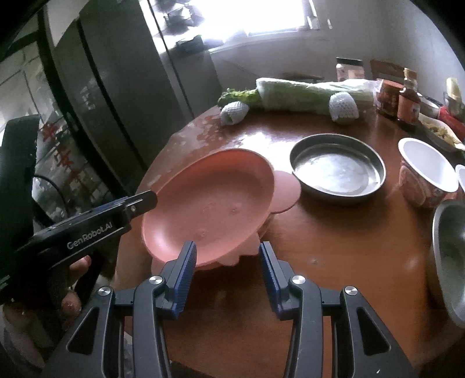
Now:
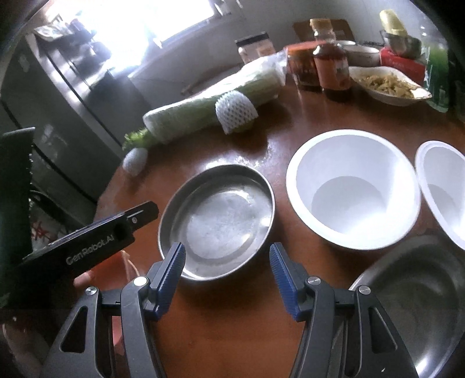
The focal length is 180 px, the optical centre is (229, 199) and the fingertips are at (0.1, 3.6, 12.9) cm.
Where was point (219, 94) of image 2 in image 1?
[333, 90]
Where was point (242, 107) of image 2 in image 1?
[352, 105]
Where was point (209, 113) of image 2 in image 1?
[317, 100]
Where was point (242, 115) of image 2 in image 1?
[351, 111]
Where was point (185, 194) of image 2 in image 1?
[306, 145]
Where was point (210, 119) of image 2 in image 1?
[313, 106]
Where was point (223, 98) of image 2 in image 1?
[340, 93]
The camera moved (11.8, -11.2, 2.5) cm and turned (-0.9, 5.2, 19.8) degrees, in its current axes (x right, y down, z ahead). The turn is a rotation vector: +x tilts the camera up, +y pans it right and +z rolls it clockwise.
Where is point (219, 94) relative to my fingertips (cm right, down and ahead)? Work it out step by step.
Match in image 1: (333, 90)
Lens distortion: too large to triangulate
Estimated depth ≈ 26.8 cm
Right of the camera ≈ -1.7 cm
Down from the camera ≈ -17.7 cm
Offset = (right, down, depth) - fingertips = (-1.7, -17.7, 26.8) - (0.1, 3.6, 12.9) = (-1.8, -21.3, 13.9) cm
Would the fingertips close on that exact spot? no
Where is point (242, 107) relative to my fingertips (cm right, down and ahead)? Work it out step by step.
Match in image 1: (352, 105)
Lens distortion: too large to triangulate
Estimated depth ≈ 24.2 cm
Right of the camera ≈ 2.0 cm
Down from the camera ≈ -13.6 cm
Offset = (right, down, depth) - fingertips = (2.0, -13.6, 24.2) - (0.1, 3.6, 12.9) = (1.9, -17.2, 11.3) cm
Would the fingertips close on that exact spot? no
